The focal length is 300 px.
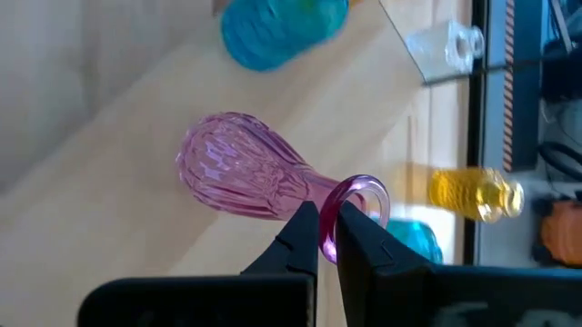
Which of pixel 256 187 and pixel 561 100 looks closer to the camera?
pixel 256 187

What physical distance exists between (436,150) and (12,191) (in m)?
0.47

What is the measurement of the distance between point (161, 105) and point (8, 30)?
115 mm

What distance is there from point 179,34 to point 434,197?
38.3cm

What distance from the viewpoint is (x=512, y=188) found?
0.36 meters

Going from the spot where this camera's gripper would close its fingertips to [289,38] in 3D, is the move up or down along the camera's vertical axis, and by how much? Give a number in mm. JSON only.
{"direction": "up", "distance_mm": 95}

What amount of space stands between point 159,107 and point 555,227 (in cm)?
298.7

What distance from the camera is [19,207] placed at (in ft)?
0.59

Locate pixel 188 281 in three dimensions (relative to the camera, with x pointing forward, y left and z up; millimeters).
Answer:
(35, 13, -14)

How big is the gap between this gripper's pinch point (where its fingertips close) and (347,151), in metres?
0.20

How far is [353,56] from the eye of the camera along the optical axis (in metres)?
0.30

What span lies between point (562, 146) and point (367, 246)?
3.02 m

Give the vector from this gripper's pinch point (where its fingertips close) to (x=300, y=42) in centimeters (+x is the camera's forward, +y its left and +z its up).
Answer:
(7.5, 0.8, 9.5)

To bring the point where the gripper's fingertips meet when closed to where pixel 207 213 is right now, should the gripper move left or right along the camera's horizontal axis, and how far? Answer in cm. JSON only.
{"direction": "left", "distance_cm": 8.2}

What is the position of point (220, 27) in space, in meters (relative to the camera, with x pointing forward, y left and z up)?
(0.234, 0.060, 0.108)

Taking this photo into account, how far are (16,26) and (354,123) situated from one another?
0.28 meters

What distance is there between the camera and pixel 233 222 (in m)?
0.25

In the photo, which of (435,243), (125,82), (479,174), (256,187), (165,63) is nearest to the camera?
(256,187)

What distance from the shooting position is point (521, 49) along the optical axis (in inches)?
83.59

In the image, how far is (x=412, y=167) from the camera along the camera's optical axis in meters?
0.42

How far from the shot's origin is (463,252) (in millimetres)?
485

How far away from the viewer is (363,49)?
306 mm

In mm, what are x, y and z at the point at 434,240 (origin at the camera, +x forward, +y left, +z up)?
(315, -147, -81)

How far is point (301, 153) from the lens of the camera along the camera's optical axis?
0.907 ft

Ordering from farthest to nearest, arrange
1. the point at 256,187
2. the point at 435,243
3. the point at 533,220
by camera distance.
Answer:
1. the point at 533,220
2. the point at 435,243
3. the point at 256,187

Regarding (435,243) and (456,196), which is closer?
(435,243)
